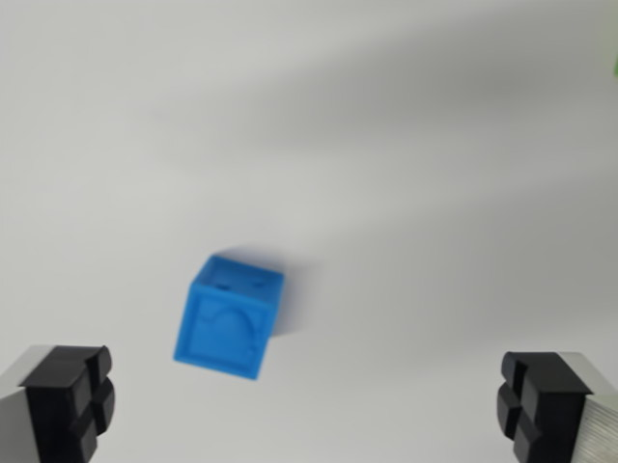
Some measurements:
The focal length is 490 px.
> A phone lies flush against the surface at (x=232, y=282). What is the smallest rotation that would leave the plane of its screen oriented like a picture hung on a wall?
about 3 degrees
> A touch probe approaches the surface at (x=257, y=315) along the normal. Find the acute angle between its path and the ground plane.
about 89 degrees
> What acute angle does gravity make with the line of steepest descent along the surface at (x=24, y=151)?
about 90 degrees
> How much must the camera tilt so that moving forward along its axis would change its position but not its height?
about 73 degrees
